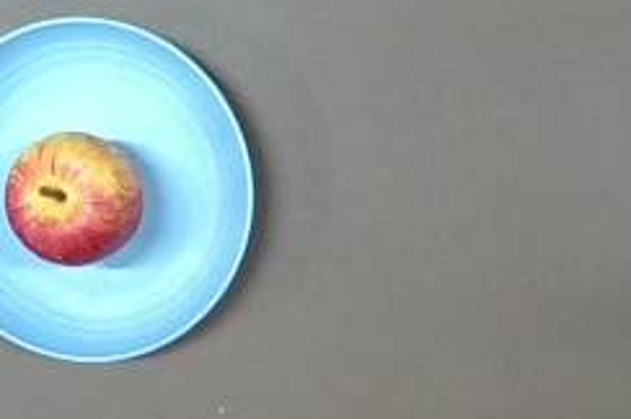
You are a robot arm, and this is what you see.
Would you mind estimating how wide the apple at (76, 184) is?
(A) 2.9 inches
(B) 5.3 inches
(A) 2.9 inches
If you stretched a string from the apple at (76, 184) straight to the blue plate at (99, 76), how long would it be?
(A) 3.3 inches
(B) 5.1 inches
(A) 3.3 inches
